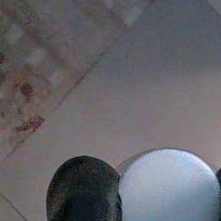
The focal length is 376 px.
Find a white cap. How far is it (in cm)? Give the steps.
Position in the image: (171, 217)
Endpoints: (122, 202), (220, 202)
Apparent size = 220 - 122 = 98 px
Actual size: about 2.5 cm
Depth = focal length * actual size / apparent size = 376 * 2.5 / 98 = 9.6 cm
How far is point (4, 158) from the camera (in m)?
0.66
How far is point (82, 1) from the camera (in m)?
0.65
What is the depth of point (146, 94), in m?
0.65
